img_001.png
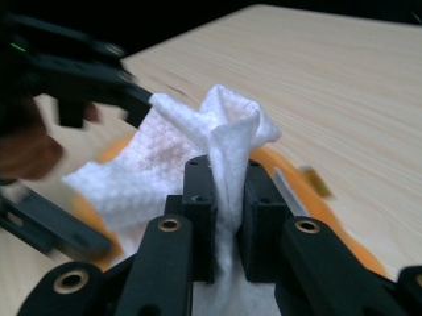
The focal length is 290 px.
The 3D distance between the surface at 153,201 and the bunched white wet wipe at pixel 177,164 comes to 0.020 metres.
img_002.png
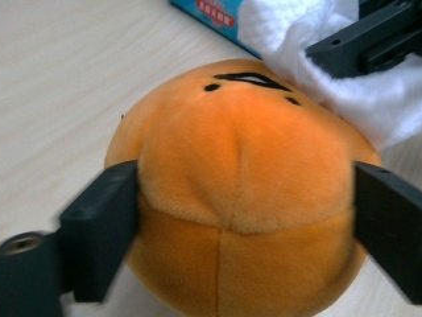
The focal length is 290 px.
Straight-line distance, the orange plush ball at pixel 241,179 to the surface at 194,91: 0.033 metres.
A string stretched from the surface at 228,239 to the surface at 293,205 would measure 0.019 metres.
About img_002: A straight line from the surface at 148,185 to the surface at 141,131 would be 0.021 metres long.
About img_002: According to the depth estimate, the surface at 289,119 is 0.080 metres from the camera.
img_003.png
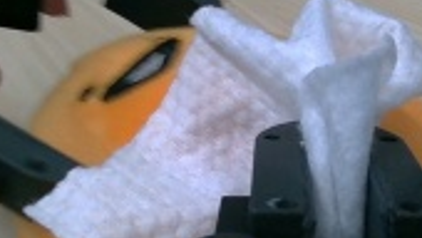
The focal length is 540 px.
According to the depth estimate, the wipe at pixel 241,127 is 0.123 metres from the camera.
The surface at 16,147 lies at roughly 0.105 metres from the camera.
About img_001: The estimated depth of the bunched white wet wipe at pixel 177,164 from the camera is 0.114 metres.
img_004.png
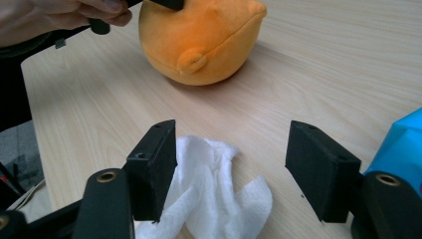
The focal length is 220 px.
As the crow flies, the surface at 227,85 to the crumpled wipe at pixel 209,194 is 0.141 metres.
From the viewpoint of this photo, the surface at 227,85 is 0.258 metres away.
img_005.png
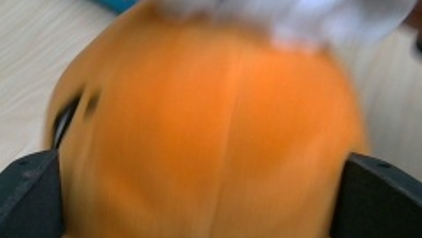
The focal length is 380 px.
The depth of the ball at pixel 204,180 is 0.081 metres.
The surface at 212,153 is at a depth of 0.079 metres.
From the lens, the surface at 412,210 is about 0.076 metres away.
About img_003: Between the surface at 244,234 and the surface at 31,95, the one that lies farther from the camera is the surface at 31,95.
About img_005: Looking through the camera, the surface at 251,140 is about 0.081 metres away.
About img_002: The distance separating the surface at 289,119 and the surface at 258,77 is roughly 0.027 metres.
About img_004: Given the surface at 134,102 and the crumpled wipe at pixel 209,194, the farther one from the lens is the surface at 134,102.
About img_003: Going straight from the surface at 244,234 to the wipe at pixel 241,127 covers 0.053 metres.
